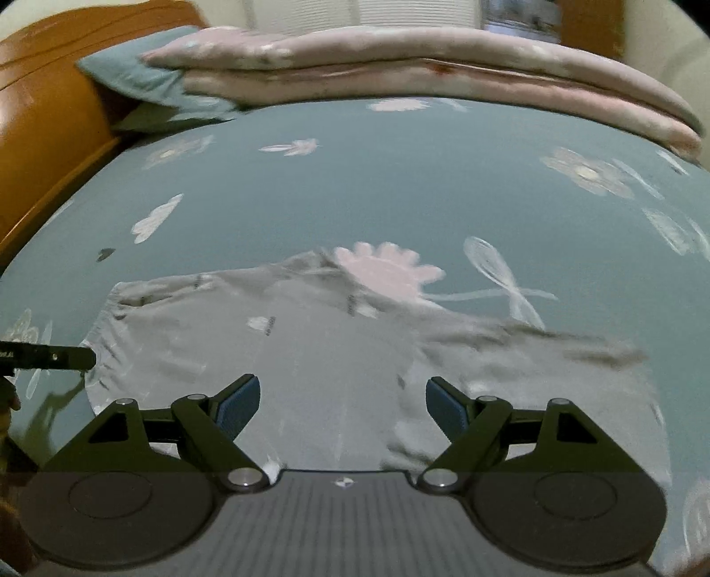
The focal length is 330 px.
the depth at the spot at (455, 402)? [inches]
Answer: ~4.1 inches
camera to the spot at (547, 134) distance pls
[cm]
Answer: ~54.2 centimetres
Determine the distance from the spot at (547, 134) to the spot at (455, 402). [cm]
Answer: ~71.9 centimetres
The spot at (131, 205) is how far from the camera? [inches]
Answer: ~21.4 inches
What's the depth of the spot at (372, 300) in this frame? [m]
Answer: ~0.299 metres
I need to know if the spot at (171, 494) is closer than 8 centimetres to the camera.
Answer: yes
